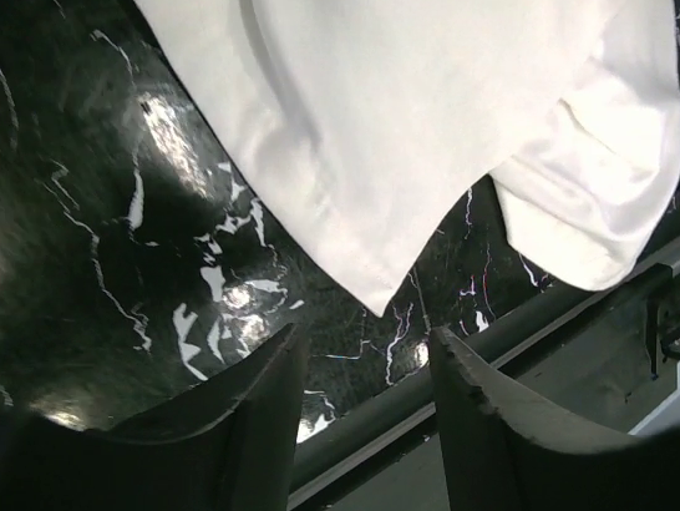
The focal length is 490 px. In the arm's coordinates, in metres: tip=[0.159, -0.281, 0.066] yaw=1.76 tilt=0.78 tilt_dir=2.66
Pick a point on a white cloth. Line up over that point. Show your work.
White cloth: at (363, 97)
Spot straight below the gripper: (292, 290)
Gap right in the image ≈ 0.027 m
Gap up in the image ≈ 0.075 m
Image right, in the arm's axes = (cos(yaw), sin(yaw)) = (cos(1.76), sin(1.76)) = (-0.188, 0.982)
Image up, in the arm's axes = (-sin(yaw), cos(yaw)) = (-0.982, -0.188)
Move = gap right × image right + gap up × image up = 0.027 × (-0.188, 0.982) + 0.075 × (-0.982, -0.188) = (-0.079, 0.012) m
Goal = tip + move = (0.159, -0.281) + (-0.079, 0.012) = (0.080, -0.269) m
Length of the move = √((-0.079)² + 0.012²) = 0.080 m
Lined up before the move (within 0.02 m)? 0.080 ≥ 0.02, so no
